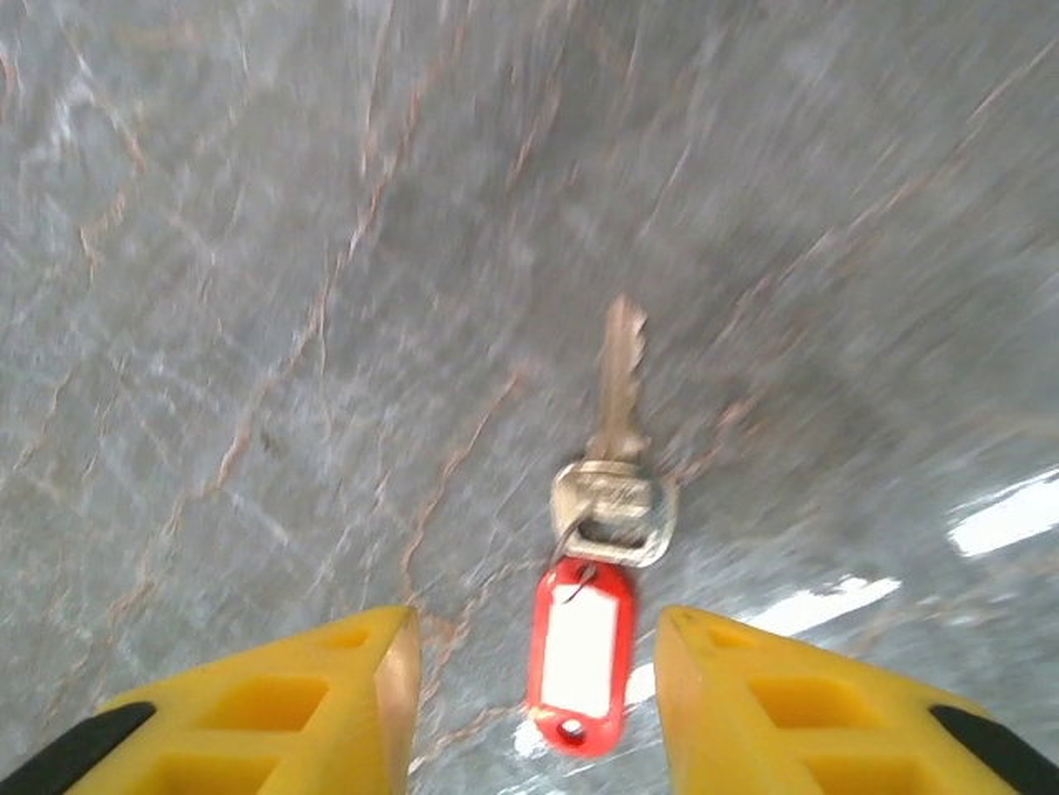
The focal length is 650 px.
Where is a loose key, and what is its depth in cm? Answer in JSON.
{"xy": [621, 390], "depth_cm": 13.0}
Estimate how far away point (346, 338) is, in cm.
15.0
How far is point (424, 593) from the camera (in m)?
0.15
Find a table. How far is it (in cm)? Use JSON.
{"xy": [199, 249], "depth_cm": 15.9}
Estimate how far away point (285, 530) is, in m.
0.17
